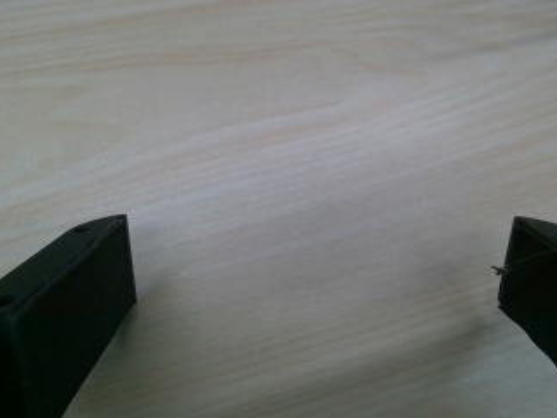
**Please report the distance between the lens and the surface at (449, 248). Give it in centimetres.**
roughly 11.0 centimetres

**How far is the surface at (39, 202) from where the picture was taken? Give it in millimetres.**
roughly 113 millimetres

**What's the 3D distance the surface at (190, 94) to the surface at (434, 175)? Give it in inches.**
roughly 3.4 inches

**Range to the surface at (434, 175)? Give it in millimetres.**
roughly 119 millimetres

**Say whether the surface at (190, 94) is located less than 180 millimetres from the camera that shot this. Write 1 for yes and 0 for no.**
1

